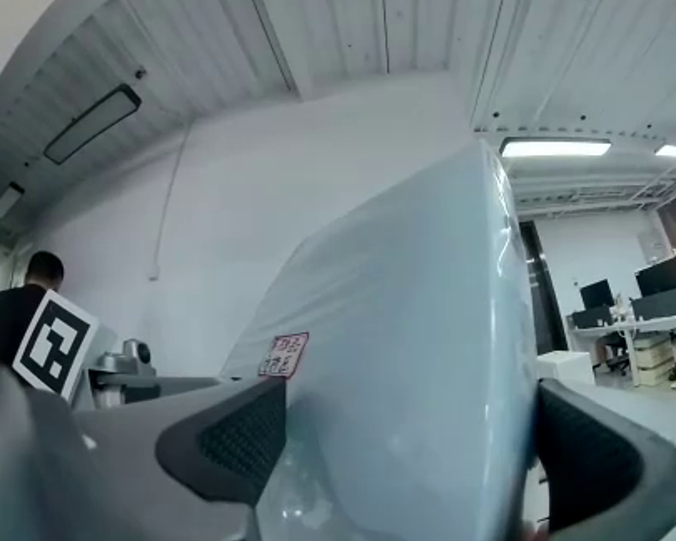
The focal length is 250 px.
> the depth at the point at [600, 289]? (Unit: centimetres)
Depth: 204.1 centimetres.
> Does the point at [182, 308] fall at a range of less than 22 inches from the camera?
nope
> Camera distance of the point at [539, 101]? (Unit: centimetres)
It's about 143.9 centimetres away.
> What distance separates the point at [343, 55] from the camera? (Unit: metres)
1.378 metres.
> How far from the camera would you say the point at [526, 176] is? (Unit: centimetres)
It's about 239.9 centimetres away.
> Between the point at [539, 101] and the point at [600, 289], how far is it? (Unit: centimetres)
I get 245.4 centimetres.
